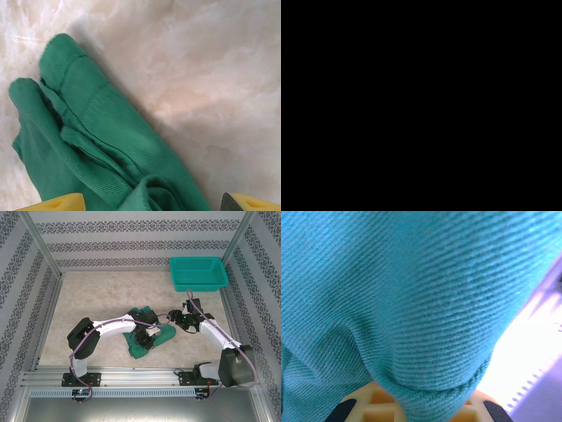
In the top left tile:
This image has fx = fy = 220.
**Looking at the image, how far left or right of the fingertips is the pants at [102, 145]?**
left: 4.7 centimetres

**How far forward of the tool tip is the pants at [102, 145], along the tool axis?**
10.4 centimetres

